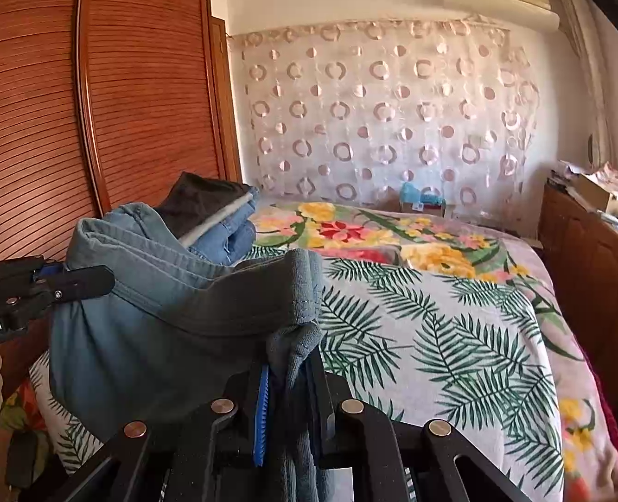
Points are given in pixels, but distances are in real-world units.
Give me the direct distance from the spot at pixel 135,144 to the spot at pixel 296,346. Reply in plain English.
roughly 1108 mm

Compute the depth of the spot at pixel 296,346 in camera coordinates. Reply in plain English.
I'd estimate 107 mm.

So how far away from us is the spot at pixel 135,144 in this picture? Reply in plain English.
892 mm or so.

